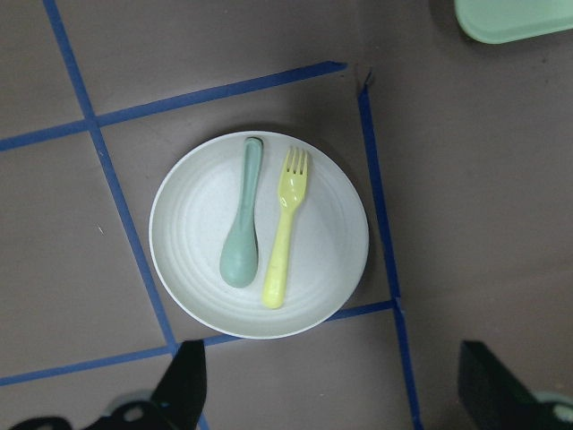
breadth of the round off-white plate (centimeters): 20.7
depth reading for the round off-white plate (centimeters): 40.0
